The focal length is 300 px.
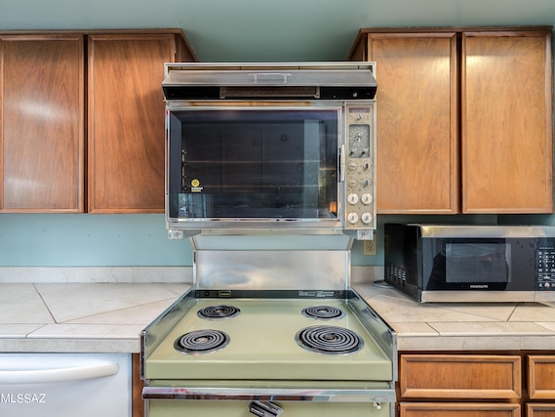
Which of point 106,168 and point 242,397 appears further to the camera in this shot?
point 106,168

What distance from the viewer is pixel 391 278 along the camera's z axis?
149 cm

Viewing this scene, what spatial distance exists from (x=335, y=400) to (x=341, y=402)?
0.04 m

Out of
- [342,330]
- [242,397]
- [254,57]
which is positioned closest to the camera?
[242,397]

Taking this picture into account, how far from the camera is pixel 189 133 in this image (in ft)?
3.89

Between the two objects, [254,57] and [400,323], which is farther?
[254,57]

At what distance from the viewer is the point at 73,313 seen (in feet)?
3.72

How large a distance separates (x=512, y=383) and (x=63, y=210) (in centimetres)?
183

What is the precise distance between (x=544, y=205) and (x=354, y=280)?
2.95ft

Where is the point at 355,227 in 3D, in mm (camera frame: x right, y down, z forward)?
(312, 74, 1204)

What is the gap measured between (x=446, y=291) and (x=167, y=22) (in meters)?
1.63

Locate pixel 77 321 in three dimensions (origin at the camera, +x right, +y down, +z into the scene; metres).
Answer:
(-0.71, 0.40, 1.05)

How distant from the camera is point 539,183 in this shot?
1.31m

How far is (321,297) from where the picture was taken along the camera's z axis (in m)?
1.51

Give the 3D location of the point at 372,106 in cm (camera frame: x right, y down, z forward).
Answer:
(38, -40, 120)

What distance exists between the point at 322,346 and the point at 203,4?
135 cm

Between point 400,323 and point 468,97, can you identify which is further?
point 468,97

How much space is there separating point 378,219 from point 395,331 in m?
0.76

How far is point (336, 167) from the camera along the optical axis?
1.18 metres

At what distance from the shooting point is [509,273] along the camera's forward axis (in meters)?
1.22

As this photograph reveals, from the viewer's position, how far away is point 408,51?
52.1 inches

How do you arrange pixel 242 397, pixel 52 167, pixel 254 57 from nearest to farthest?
pixel 242 397, pixel 52 167, pixel 254 57

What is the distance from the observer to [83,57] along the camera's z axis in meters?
1.33
